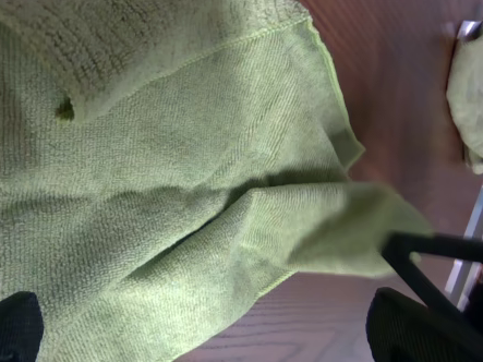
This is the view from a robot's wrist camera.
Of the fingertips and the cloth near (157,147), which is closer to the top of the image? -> the cloth near (157,147)
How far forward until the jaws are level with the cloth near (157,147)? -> 96 mm
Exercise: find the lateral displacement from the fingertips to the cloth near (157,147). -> left 20 mm
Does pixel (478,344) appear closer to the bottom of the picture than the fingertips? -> yes
